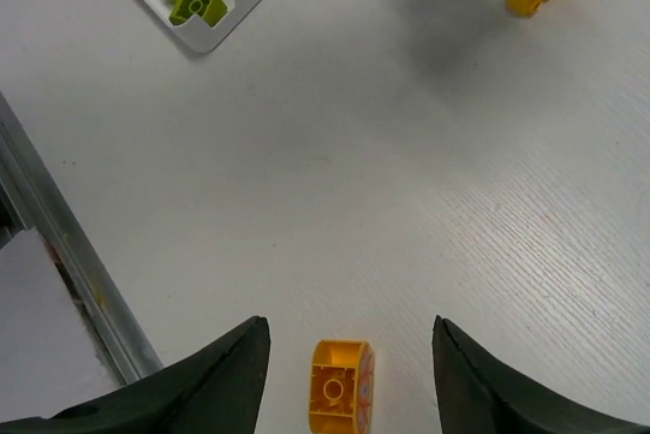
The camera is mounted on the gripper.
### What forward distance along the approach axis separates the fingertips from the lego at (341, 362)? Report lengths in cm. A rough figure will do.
The lego at (341, 362) is 7 cm ahead.

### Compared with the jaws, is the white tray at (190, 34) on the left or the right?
The white tray at (190, 34)? left.

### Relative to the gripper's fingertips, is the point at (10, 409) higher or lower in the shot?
In the shot, the point at (10, 409) appears lower than the gripper's fingertips.

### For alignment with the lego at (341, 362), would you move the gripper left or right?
left

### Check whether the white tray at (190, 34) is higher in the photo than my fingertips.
Yes.

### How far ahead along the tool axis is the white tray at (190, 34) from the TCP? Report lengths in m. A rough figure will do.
Estimated 0.34 m.

